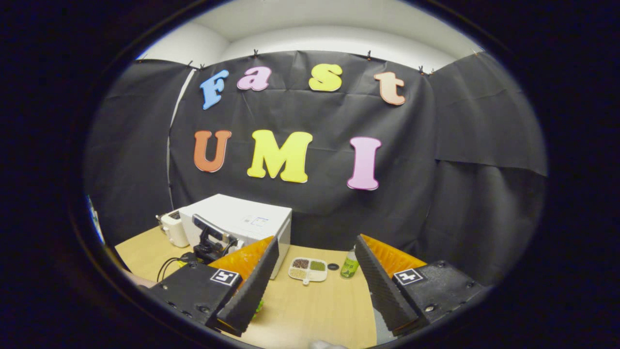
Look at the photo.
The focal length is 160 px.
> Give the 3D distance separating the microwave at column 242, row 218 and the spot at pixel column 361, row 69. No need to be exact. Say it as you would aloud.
One hundred thirteen centimetres
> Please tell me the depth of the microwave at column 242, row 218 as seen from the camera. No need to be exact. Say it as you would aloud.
Fifty-three centimetres
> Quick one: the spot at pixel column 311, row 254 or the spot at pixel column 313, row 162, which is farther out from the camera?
The spot at pixel column 313, row 162
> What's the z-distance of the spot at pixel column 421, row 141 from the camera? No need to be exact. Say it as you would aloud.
Seventy centimetres
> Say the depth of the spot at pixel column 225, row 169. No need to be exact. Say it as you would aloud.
Eighty-five centimetres
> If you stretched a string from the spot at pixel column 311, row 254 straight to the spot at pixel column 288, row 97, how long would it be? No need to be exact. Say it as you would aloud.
Ninety-eight centimetres
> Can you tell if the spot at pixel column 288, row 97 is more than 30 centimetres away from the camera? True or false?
True
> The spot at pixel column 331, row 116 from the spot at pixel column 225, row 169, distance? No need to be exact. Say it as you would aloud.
Seventy-two centimetres
